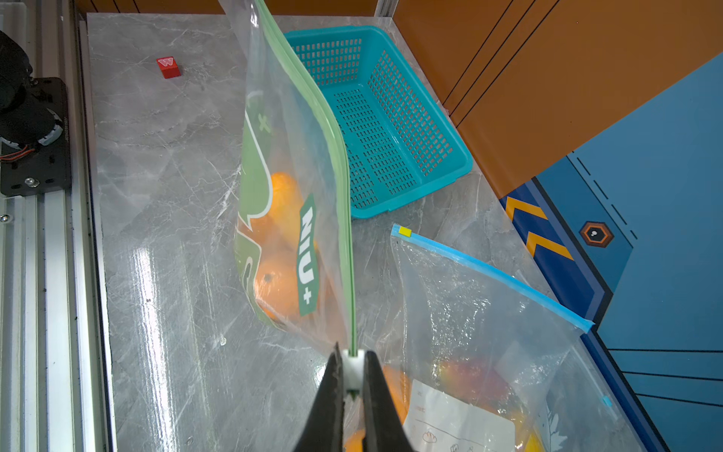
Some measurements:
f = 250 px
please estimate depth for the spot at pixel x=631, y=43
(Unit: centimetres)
It's 35.1 centimetres away.

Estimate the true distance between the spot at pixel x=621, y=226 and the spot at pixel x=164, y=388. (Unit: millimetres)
Around 701 millimetres, point to point.

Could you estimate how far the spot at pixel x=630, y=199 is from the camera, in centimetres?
39.3 centimetres, roughly.

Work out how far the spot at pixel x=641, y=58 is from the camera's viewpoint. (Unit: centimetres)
34.7 centimetres.

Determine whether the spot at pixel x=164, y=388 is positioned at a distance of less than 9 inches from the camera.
No

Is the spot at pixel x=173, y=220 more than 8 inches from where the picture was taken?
Yes

